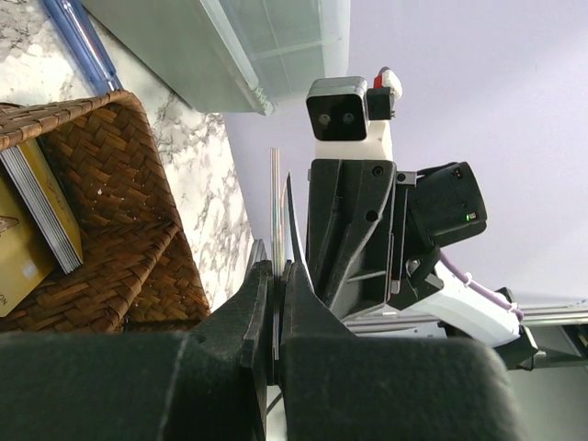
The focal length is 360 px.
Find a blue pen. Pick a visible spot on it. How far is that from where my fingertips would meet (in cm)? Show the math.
Where the fingertips would meet: pixel (280, 270), depth ≈ 14.9 cm
Blue pen: pixel (68, 14), depth ≈ 24.9 cm
Ahead = object depth − fingertip depth = 24.9 − 14.9 = 10.0 cm
Right of the fingertips ≈ -15.3 cm
Down from the fingertips ≈ -16.6 cm
Total distance = √(ahead² + right² + down²) = √(10.0² + (-15.3)² + (-16.6)²) = 24.7 cm
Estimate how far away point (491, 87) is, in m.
0.620
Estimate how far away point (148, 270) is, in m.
0.207
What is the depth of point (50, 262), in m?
0.211
